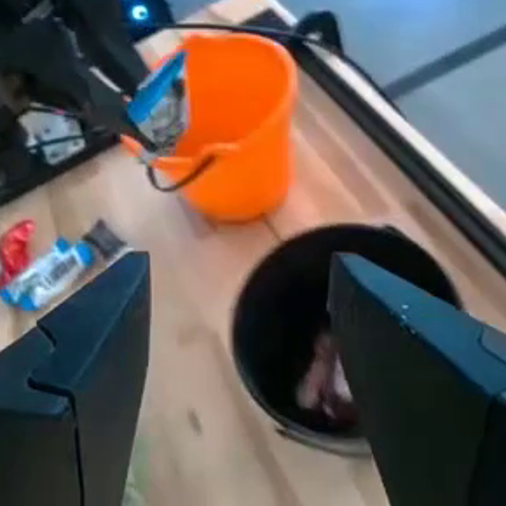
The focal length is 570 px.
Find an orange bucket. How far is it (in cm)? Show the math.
Position in the image: (241, 70)
Edges: (209, 217), (256, 37)
Size in pixels = √((256 - 209)² + (217 - 37)²) = 186 px
Physical size ≈ 17.9 cm
Distance from the camera = focal length · physical size / size in pixels = 570 · 17.9 / 186 = 54.9 cm
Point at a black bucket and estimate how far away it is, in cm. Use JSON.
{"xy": [280, 323], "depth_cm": 42.5}
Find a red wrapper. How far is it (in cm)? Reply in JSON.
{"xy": [7, 260], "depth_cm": 62.7}
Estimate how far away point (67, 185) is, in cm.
70.4
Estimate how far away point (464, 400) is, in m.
0.062
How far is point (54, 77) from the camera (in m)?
0.246
